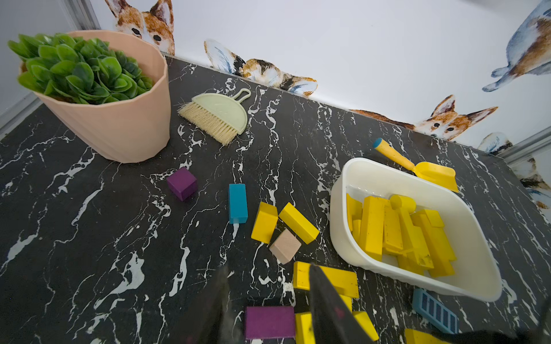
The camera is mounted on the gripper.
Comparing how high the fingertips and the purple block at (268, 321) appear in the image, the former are higher.
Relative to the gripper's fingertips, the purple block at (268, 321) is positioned 0.0 inches to the left, 6.3 inches down and 2.4 inches forward.
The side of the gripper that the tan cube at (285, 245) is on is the right.
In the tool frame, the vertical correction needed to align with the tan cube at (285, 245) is 4.5 inches down.
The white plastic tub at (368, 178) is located 12.3 inches from the end effector's fingertips.
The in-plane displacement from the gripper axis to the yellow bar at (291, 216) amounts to 1.3 inches to the right and 4.0 inches down.
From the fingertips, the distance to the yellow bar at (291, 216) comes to 7.6 inches.
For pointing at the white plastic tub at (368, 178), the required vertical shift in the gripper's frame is down.
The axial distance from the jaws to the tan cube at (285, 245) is 4.9 inches.
